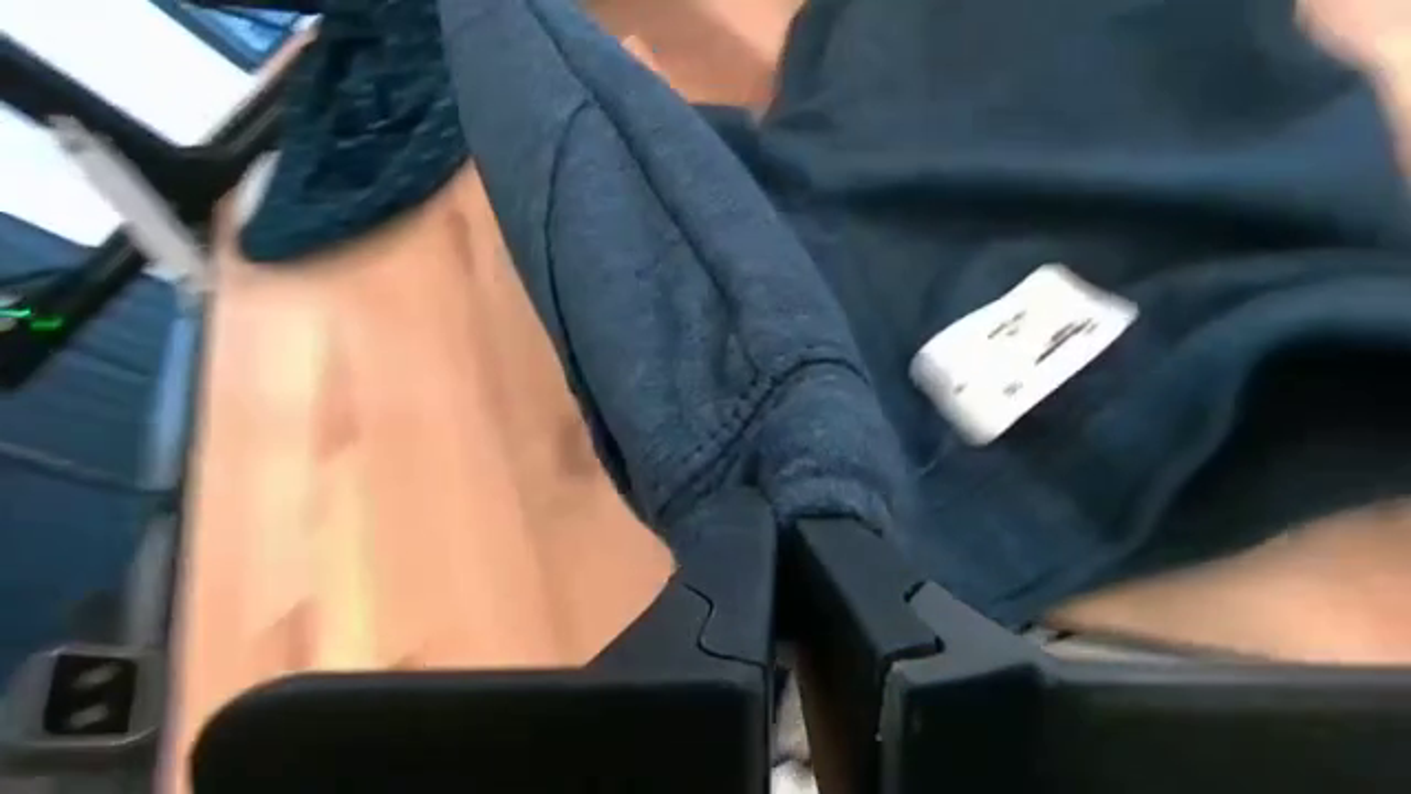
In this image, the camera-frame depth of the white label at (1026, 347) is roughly 0.20 m.
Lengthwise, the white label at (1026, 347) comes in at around 0.06 m.
